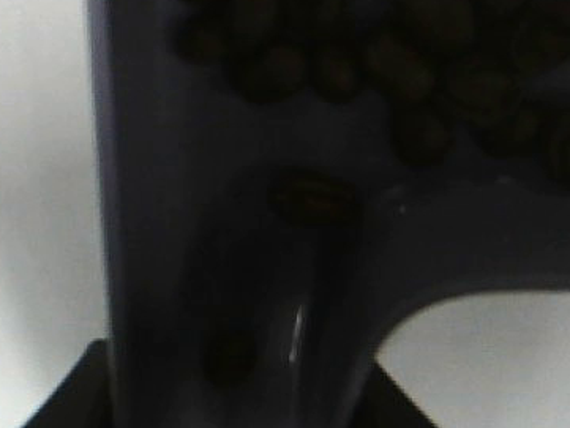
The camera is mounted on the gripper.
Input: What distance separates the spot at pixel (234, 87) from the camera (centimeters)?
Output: Its depth is about 9.8 cm.
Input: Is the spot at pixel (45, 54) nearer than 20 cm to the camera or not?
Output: Yep.
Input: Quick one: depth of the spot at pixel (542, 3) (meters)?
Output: Depth: 0.098 m.
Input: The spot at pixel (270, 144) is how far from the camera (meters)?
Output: 0.101 m, roughly.
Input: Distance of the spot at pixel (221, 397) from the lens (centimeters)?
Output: It's about 11.7 cm away.
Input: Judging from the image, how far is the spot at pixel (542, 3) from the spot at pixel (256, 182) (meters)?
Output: I get 0.041 m.
